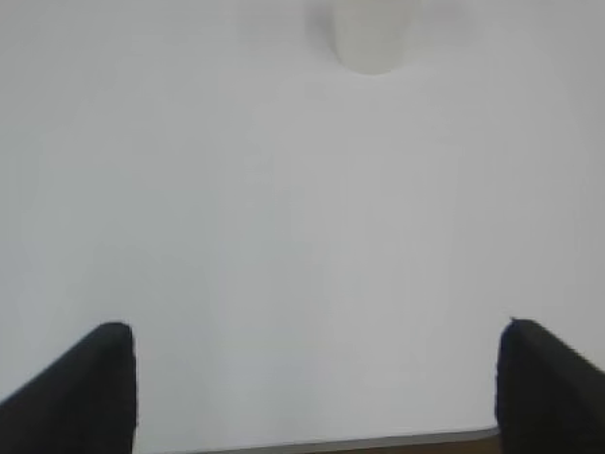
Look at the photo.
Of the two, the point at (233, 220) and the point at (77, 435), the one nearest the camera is the point at (77, 435).
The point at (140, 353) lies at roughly 37.4 cm from the camera.
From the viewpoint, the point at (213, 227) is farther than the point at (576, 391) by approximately 33.0 cm.
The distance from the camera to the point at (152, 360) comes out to 37.2 cm.
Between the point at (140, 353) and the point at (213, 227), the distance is 9.1 cm.
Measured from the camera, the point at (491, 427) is 35.2 cm away.
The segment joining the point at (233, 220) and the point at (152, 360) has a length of 10.2 cm.
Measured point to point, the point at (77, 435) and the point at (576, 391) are 6.8 cm apart.
